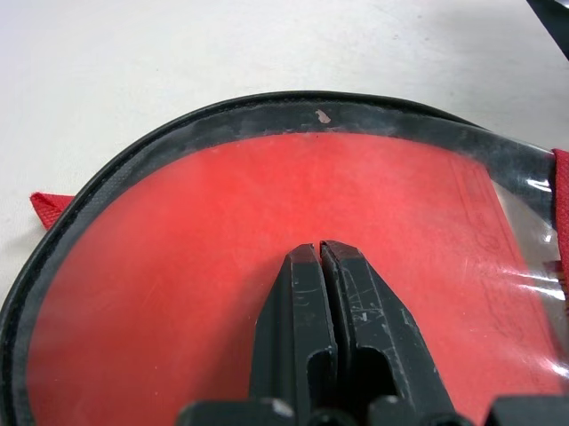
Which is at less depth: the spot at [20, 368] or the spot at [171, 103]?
the spot at [20, 368]
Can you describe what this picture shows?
A dark gripper reaches over a large, rounded red item that has a black rim and a clear covering, lying on a pale surface.
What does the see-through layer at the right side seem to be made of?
It seems to be made of clear, shiny plastic.
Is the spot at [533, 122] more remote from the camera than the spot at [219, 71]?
nope
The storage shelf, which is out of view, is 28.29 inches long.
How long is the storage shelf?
28.29 inches
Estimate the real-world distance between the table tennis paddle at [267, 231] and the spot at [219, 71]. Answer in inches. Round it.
~5 inches
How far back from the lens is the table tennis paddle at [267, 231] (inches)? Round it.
~5 inches
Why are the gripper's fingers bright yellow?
The gripper's fingers aren't yellow; they are black.
